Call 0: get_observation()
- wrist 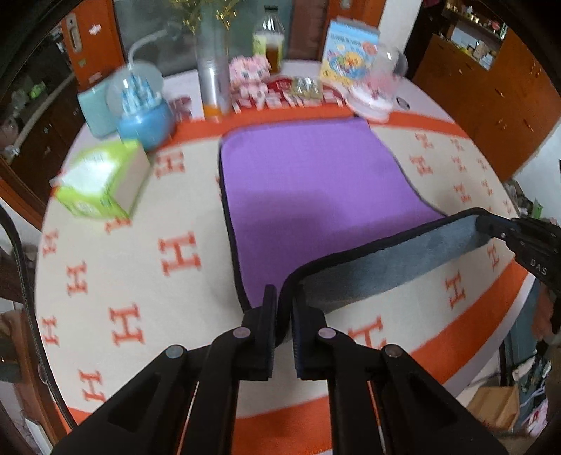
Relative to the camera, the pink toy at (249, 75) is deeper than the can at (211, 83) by 7.1 centimeters.
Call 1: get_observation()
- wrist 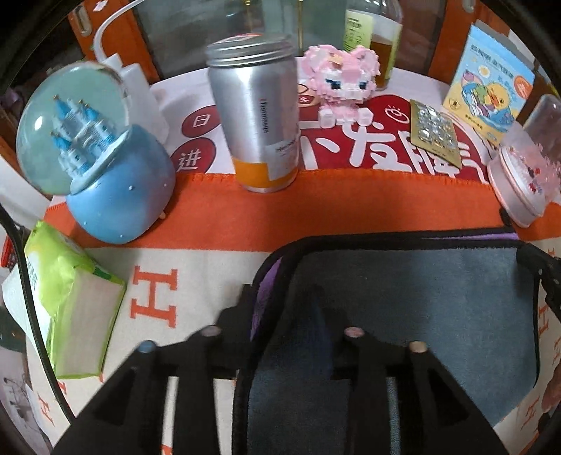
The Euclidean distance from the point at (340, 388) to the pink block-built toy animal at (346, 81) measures 23.9 centimeters.
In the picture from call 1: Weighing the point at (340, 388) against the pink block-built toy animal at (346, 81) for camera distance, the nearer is the point at (340, 388).
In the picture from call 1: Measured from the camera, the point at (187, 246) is 15.4 centimeters away.
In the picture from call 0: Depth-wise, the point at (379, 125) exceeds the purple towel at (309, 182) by 9.4 centimeters.
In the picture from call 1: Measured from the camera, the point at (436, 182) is 16.5 centimeters away.
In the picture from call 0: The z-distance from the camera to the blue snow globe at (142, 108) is 23.2 centimeters.
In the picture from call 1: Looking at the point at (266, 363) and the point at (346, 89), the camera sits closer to the point at (266, 363).
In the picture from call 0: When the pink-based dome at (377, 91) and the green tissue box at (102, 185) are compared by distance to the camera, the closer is the green tissue box.
